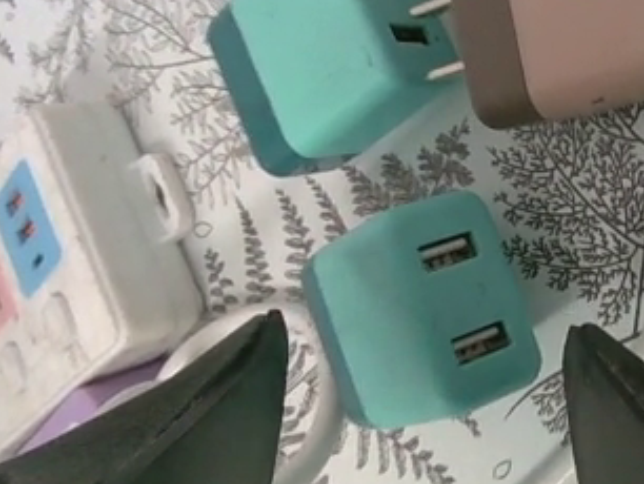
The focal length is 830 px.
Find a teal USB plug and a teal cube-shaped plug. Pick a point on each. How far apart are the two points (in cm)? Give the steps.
Teal USB plug: at (329, 59), depth ≈ 16.6 cm
Teal cube-shaped plug: at (417, 306), depth ≈ 15.3 cm
Offset in the image plane ≈ 5.1 cm
Depth offset = 16.6 - 15.3 = 1.3 cm
Total distance = √(offset in the image plane² + depth offset²) = √(5.1² + 1.3²) = 5.3 cm
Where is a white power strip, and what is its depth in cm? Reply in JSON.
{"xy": [62, 289], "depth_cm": 24.4}
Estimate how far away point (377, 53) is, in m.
0.160
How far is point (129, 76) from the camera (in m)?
0.257
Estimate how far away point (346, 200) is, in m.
0.207
